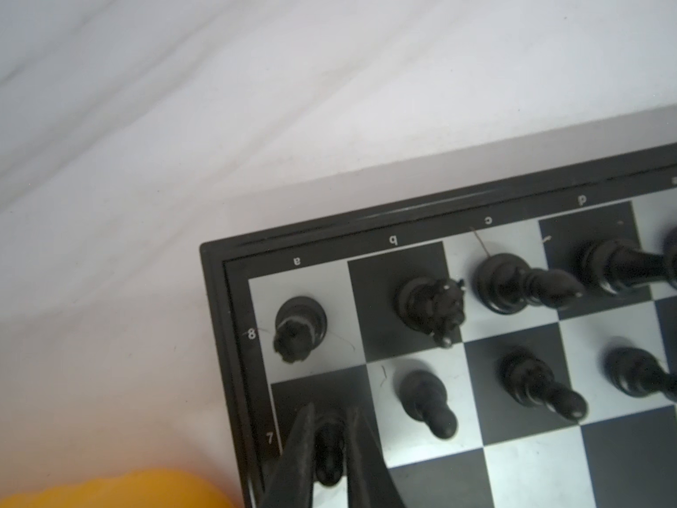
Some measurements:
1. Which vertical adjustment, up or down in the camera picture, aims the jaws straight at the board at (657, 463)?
down
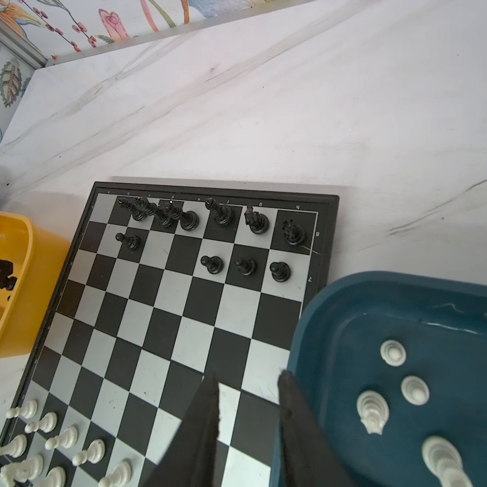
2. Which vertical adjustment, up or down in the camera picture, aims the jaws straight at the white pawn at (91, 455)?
down
